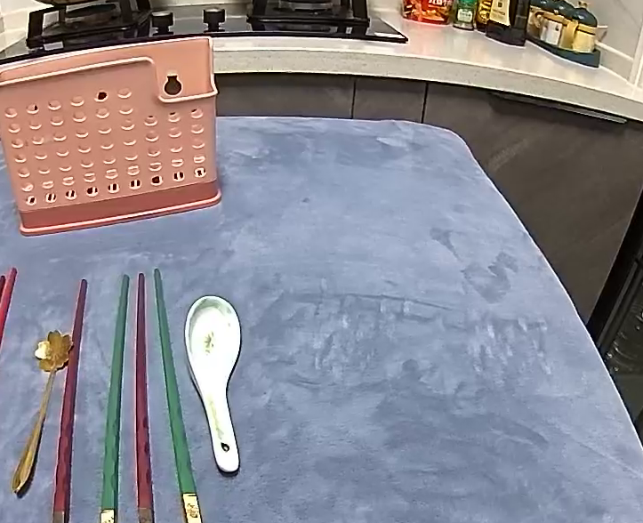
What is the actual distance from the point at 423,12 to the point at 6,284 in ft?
3.638

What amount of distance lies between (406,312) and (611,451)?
17.0 cm

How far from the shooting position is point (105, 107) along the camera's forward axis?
410 millimetres

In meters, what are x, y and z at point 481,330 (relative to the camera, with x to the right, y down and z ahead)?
(0.113, 0.046, 0.378)

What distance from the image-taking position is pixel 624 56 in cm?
104.3

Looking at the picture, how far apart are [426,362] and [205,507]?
168 millimetres

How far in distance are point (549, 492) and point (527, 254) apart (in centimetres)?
24.7

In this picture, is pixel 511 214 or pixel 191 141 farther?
pixel 511 214

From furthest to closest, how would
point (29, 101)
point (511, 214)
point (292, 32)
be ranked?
point (292, 32) > point (511, 214) > point (29, 101)

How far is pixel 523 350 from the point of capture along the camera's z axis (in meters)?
0.363

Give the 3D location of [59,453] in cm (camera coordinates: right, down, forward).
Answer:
(-14.5, 10.0, 26.5)

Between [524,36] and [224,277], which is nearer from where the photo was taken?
[224,277]

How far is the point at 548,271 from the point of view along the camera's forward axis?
45.2 cm

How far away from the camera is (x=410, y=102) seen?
35.42 inches

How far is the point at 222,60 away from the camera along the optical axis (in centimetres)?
81.4

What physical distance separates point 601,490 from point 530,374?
0.314 ft

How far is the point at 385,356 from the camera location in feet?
1.143

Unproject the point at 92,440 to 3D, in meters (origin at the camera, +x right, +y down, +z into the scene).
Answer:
(-0.130, 0.096, 0.279)

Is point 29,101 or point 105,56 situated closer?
point 29,101

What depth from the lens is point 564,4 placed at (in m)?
1.138

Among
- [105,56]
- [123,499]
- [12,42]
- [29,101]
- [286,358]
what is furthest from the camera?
[12,42]

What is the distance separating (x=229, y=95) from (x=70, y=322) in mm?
590

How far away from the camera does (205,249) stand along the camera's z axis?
0.435 meters
